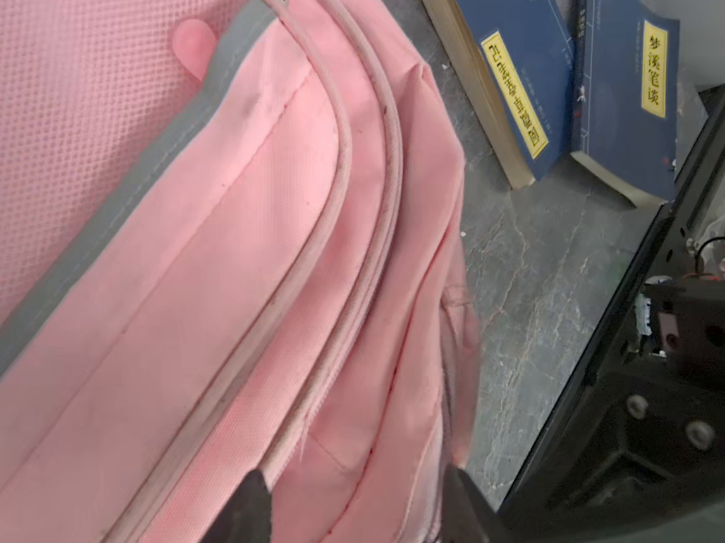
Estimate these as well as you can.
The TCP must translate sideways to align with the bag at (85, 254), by 8 cm to the left.
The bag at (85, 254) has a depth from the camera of 13 cm.
